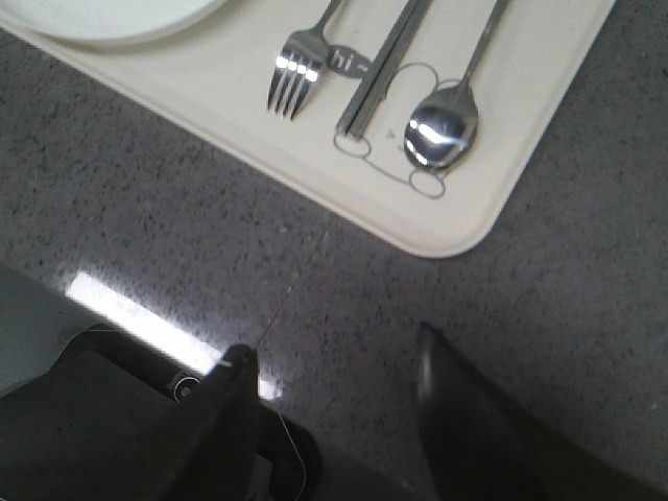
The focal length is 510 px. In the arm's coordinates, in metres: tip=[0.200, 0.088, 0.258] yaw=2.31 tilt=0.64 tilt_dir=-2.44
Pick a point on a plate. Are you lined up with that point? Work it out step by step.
Plate: at (79, 21)
Going straight down, the gripper lands at: (336, 384)
Gap right in the image ≈ -0.141 m
Gap up in the image ≈ 0.202 m
Image right, in the arm's axes = (cos(yaw), sin(yaw)) = (cos(2.31), sin(2.31)) = (-0.674, 0.739)
Image up, in the arm's axes = (-sin(yaw), cos(yaw)) = (-0.739, -0.674)
Move = gap right · image right + gap up · image up = -0.141 · (-0.674, 0.739) + 0.202 · (-0.739, -0.674) = (-0.054, -0.240) m
New position = tip + move = (0.200, 0.088) + (-0.054, -0.240) = (0.146, -0.152) m
Distance to move = √((-0.054)² + (-0.240)²) = 0.246 m
Lined up (within 0.02 m)? 0.246 ≥ 0.02, so no
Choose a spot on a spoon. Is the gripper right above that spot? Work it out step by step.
Spoon: at (442, 127)
Going straight down, the gripper lands at: (336, 384)
Gap right in the image ≈ 0.060 m
Gap up in the image ≈ 0.132 m
Image right, in the arm's axes = (cos(yaw), sin(yaw)) = (cos(2.31), sin(2.31)) = (-0.674, 0.739)
Image up, in the arm's axes = (-sin(yaw), cos(yaw)) = (-0.739, -0.674)
Move = gap right · image right + gap up · image up = 0.060 · (-0.674, 0.739) + 0.132 · (-0.739, -0.674) = (-0.138, -0.045) m
New position = tip + move = (0.200, 0.088) + (-0.138, -0.045) = (0.062, 0.043) m
Distance to move = √((-0.138)² + (-0.045)²) = 0.145 m
Lined up (within 0.02 m)? 0.145 ≥ 0.02, so no
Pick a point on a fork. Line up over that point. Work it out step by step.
Fork: at (303, 57)
Going straight down, the gripper lands at: (336, 384)
Gap right in the image ≈ -0.014 m
Gap up in the image ≈ 0.173 m
Image right, in the arm's axes = (cos(yaw), sin(yaw)) = (cos(2.31), sin(2.31)) = (-0.674, 0.739)
Image up, in the arm's axes = (-sin(yaw), cos(yaw)) = (-0.739, -0.674)
Move = gap right · image right + gap up · image up = -0.014 · (-0.674, 0.739) + 0.173 · (-0.739, -0.674) = (-0.118, -0.127) m
New position = tip + move = (0.200, 0.088) + (-0.118, -0.127) = (0.082, -0.039) m
Distance to move = √((-0.118)² + (-0.127)²) = 0.173 m
Already lined up (within 0.02 m)? 0.173 ≥ 0.02, so no
